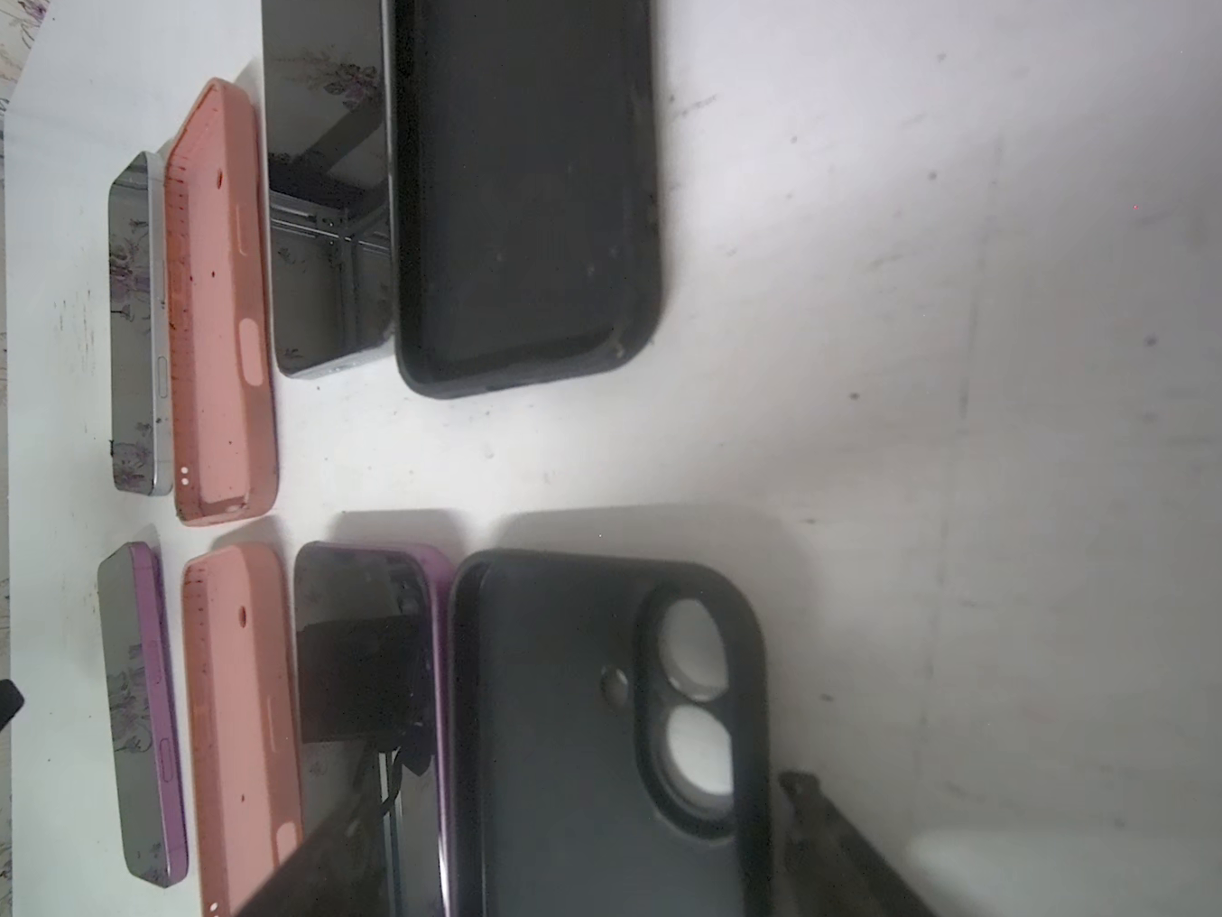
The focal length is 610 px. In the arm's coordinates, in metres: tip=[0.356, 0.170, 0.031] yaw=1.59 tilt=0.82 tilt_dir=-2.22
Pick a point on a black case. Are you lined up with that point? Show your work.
Black case: pixel (609, 899)
Where the gripper would land, going straight down: (650, 770)
Error right in the image ~ -0.009 m
Error up in the image ~ -0.026 m
Image right, in the arm's axes = (cos(yaw), sin(yaw)) = (cos(1.59), sin(1.59)) = (-0.019, 1.000)
Image up, in the arm's axes = (-sin(yaw), cos(yaw)) = (-1.000, -0.019)
Move = error right * image right + error up * image up = -0.009 * (-0.019, 1.000) + (-0.026) * (-1.000, -0.019) = (0.026, -0.009) m
Target = tip + move = (0.356, 0.170) + (0.026, -0.009) = (0.382, 0.161) m
Length of the move = sqrt(0.026**2 + (-0.009)**2) = 0.028 m
Lined up (within 0.02 m)? 0.028 >= 0.02, so no
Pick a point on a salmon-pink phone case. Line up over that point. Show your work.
Salmon-pink phone case: pixel (207, 500)
Where the gripper would land, going straight down: (650, 770)
Error right in the image ~ -0.219 m
Error up in the image ~ 0.042 m
Image right, in the arm's axes = (cos(yaw), sin(yaw)) = (cos(1.59), sin(1.59)) = (-0.019, 1.000)
Image up, in the arm's axes = (-sin(yaw), cos(yaw)) = (-1.000, -0.019)
Move = error right * image right + error up * image up = -0.219 * (-0.019, 1.000) + 0.042 * (-1.000, -0.019) = (-0.038, -0.220) m
Target = tip + move = (0.356, 0.170) + (-0.038, -0.220) = (0.318, -0.050) m
Length of the move = sqrt((-0.038)**2 + (-0.220)**2) = 0.223 m
Lined up to begin with (within 0.02 m)? 0.223 >= 0.02, so no
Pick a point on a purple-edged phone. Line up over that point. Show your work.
Purple-edged phone: pixel (128, 576)
Where the gripper would land, going straight down: (650, 770)
Error right in the image ~ -0.290 m
Error up in the image ~ 0.008 m
Image right, in the arm's axes = (cos(yaw), sin(yaw)) = (cos(1.59), sin(1.59)) = (-0.019, 1.000)
Image up, in the arm's axes = (-sin(yaw), cos(yaw)) = (-1.000, -0.019)
Move = error right * image right + error up * image up = -0.290 * (-0.019, 1.000) + 0.008 * (-1.000, -0.019) = (-0.002, -0.290) m
Target = tip + move = (0.356, 0.170) + (-0.002, -0.290) = (0.354, -0.120) m
Length of the move = sqrt((-0.002)**2 + (-0.290)**2) = 0.290 m
Lined up to begin with (within 0.02 m)? 0.290 >= 0.02, so no
